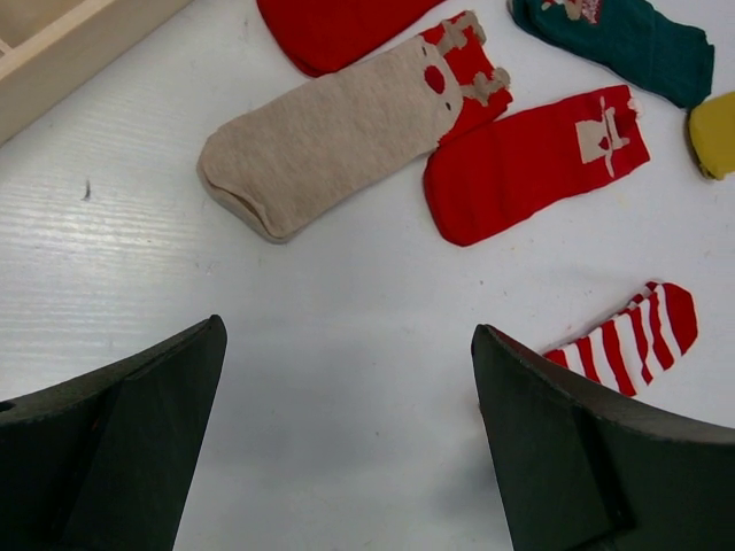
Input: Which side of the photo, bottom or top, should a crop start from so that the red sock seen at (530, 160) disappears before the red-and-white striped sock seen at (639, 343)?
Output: top
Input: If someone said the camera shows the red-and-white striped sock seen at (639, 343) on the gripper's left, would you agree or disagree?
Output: disagree
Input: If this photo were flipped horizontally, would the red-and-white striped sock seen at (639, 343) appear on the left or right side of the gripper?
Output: left
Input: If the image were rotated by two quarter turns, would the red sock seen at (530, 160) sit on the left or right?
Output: left
